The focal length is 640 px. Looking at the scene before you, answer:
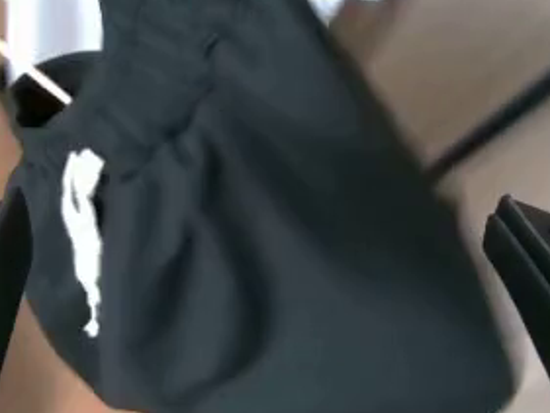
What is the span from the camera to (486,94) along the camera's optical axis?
0.829 metres

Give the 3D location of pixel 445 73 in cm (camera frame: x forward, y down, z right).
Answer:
(86.2, -17.4, 22.0)

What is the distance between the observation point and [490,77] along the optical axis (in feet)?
2.704

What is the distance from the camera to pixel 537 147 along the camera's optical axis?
76.2cm

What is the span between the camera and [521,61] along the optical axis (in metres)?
0.768

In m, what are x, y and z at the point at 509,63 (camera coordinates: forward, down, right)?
(0.789, -0.170, 0.277)

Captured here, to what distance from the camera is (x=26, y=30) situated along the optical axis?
744mm

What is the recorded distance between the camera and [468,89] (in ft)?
2.852

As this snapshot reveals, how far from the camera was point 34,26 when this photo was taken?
726 millimetres

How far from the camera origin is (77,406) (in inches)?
46.78

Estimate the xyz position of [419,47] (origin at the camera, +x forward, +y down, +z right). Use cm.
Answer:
(82.6, -19.9, 17.9)

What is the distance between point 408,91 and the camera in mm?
904
